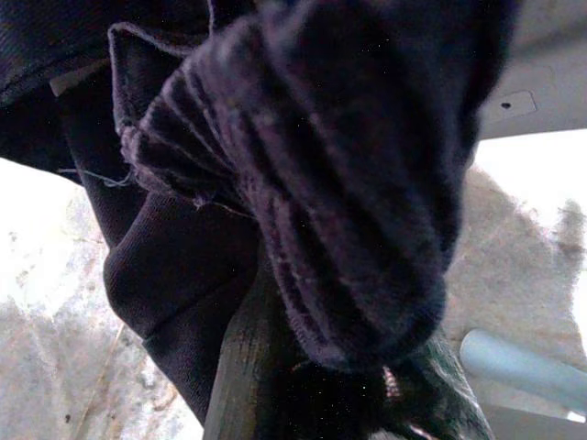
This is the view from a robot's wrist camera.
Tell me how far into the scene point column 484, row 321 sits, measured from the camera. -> I'd say 67.5 cm.
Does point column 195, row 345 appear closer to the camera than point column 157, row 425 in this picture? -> Yes
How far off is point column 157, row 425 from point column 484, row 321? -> About 59.0 cm, straight-line.
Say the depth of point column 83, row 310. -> 58.5 cm, roughly.
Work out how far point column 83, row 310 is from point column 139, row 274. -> It comes to 58.0 cm.
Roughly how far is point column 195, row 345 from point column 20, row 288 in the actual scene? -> About 63.3 cm.
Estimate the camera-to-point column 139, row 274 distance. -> It's about 10.3 cm away.
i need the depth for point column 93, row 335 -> That's 58.1 cm.
